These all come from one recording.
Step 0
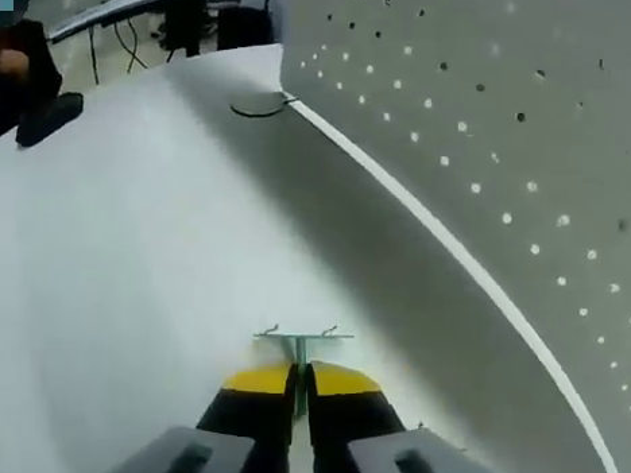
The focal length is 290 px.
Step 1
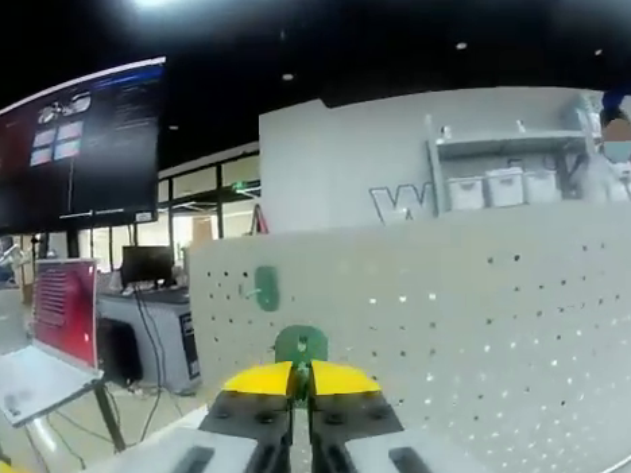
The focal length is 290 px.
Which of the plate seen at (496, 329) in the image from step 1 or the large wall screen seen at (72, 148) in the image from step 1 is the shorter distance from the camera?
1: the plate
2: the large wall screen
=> 1: the plate
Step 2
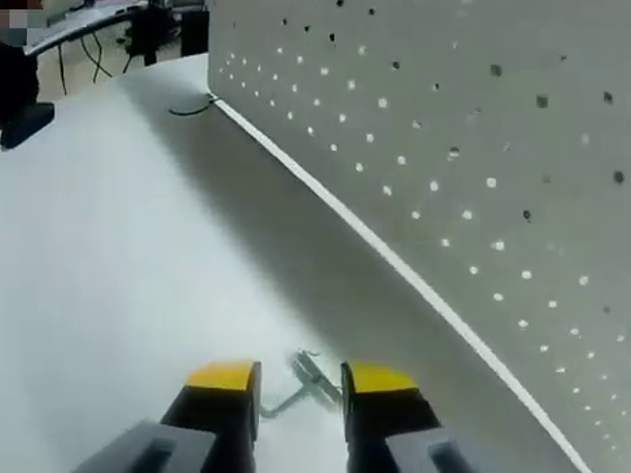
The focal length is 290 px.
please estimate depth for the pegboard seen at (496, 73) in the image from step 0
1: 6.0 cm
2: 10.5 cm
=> 2: 10.5 cm
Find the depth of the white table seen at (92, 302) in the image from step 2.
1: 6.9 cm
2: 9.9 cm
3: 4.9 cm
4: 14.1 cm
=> 4: 14.1 cm
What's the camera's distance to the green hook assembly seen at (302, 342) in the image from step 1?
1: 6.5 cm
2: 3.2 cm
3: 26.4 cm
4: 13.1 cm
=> 4: 13.1 cm
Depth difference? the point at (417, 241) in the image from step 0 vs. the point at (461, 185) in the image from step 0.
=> 2.6 cm.
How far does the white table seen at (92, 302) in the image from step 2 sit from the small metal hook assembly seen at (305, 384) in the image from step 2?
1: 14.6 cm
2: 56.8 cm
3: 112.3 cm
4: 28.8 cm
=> 1: 14.6 cm
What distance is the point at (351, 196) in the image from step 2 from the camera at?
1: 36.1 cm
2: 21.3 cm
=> 2: 21.3 cm
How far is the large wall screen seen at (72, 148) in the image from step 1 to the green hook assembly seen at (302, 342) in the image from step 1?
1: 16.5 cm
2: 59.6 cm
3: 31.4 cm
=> 2: 59.6 cm
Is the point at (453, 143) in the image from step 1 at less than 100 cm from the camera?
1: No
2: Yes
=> 1: No
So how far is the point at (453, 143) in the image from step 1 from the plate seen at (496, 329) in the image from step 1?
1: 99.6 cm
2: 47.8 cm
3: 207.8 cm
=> 3: 207.8 cm
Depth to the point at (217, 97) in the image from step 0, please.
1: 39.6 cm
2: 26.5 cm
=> 2: 26.5 cm
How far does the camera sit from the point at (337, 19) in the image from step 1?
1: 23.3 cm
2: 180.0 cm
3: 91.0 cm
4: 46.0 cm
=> 2: 180.0 cm
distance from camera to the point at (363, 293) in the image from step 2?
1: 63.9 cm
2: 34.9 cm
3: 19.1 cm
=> 3: 19.1 cm
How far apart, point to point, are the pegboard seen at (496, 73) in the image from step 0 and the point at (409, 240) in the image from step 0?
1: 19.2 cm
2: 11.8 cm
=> 2: 11.8 cm
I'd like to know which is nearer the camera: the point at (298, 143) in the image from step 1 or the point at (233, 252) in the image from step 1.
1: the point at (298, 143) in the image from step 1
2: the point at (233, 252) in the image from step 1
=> 2: the point at (233, 252) in the image from step 1
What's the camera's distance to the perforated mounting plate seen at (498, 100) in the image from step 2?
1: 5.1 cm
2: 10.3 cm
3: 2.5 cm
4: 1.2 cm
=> 2: 10.3 cm
